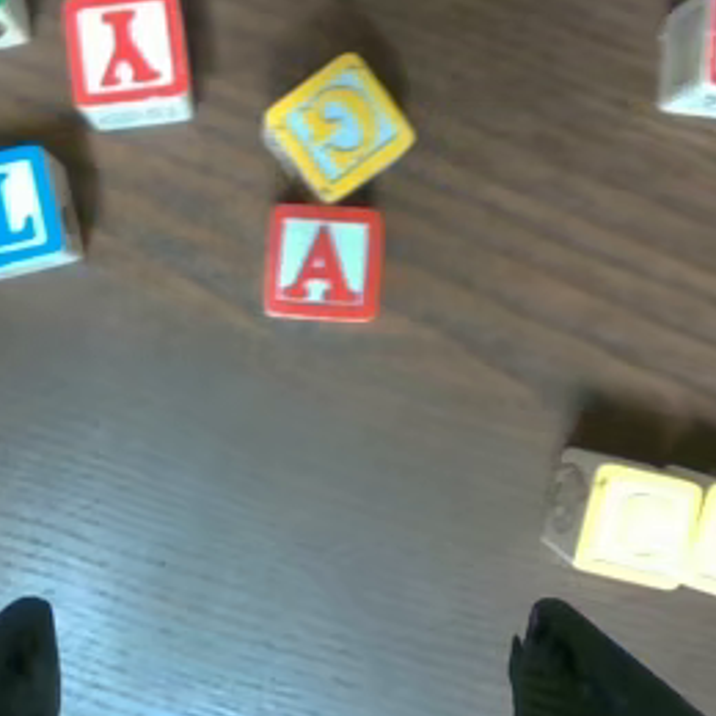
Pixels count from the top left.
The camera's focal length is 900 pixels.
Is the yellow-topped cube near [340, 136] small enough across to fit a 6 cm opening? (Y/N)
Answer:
Y
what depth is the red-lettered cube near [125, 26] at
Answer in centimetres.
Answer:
That's 23.5 cm.
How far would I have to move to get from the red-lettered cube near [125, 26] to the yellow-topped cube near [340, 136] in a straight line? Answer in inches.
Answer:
2.5 in
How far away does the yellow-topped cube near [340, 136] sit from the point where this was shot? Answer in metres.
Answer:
The yellow-topped cube near [340, 136] sits about 0.238 m away.
